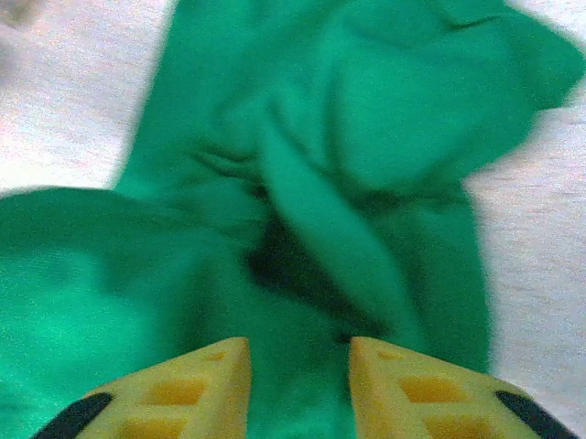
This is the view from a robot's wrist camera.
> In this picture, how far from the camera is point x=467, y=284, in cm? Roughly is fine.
Maybe 16 centimeters.
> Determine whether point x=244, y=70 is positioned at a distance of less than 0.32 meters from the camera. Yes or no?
Yes.
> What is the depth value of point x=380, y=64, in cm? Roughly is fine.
Point x=380, y=64 sits about 14 centimeters away.
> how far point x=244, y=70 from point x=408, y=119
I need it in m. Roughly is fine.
The distance is about 0.12 meters.
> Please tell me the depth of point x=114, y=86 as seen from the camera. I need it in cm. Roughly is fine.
Approximately 32 centimeters.
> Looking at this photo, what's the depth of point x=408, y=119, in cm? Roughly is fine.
Its depth is about 15 centimeters.
